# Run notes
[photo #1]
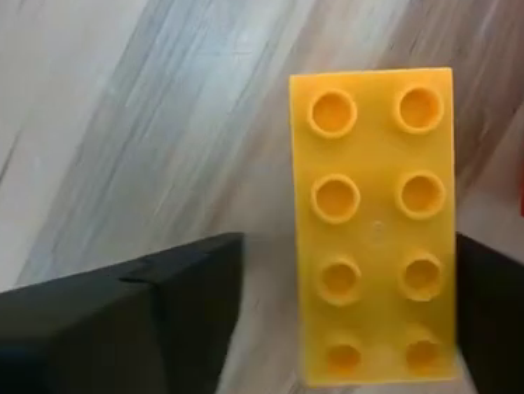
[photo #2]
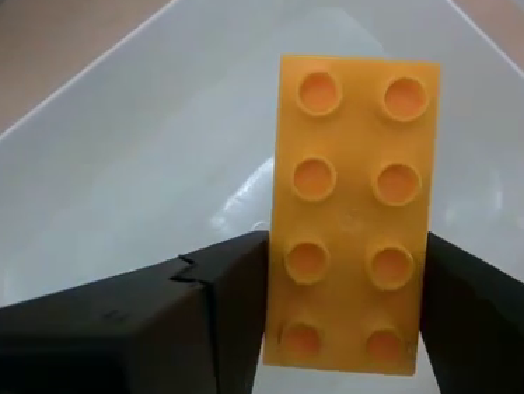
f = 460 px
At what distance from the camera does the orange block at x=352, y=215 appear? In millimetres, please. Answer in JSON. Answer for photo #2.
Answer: {"value_mm": 94}
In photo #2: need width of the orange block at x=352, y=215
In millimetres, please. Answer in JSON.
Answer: {"value_mm": 32}
